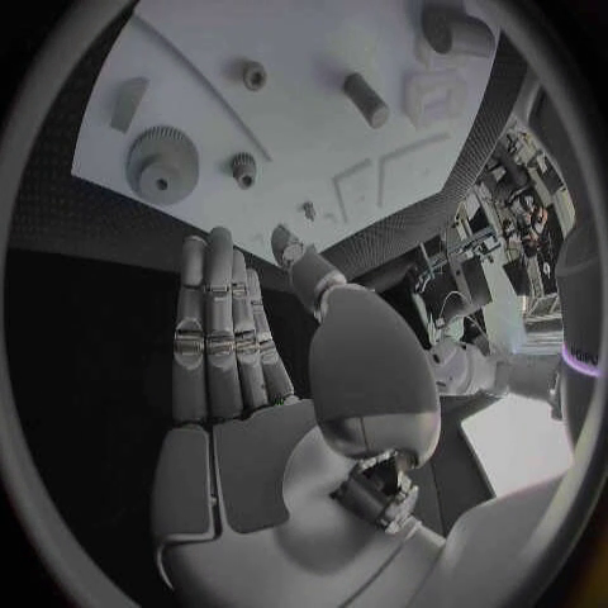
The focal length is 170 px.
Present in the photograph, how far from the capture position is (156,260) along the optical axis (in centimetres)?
19.1

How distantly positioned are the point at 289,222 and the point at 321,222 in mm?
58

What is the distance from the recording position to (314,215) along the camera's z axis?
0.215 m

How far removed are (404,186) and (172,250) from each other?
0.363 meters

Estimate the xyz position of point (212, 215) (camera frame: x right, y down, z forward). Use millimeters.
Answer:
(-100, -81, 172)

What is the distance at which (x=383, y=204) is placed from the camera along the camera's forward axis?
10.36 inches

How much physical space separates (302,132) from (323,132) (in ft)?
0.067

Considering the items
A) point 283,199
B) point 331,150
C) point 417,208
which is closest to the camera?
point 331,150

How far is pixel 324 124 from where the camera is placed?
0.112 meters

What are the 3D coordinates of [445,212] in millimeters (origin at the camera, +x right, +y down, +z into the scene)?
(429, -214, 364)

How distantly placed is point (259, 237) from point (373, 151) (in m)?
0.182

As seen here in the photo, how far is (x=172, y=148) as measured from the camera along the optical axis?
8.5 centimetres

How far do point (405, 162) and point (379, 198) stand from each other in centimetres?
6.9

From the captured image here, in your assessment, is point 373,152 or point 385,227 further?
point 385,227

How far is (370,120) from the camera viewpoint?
3.12 inches

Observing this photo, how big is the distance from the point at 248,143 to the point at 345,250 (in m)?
0.343

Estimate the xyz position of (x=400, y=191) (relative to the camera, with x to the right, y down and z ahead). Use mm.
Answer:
(174, -152, 237)

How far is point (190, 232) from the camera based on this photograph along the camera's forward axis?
0.181 metres

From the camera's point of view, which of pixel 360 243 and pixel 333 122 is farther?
pixel 360 243

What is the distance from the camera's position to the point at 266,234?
249mm

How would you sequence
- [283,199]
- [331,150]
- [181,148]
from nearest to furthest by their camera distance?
[181,148] < [331,150] < [283,199]

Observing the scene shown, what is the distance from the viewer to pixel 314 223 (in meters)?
0.265
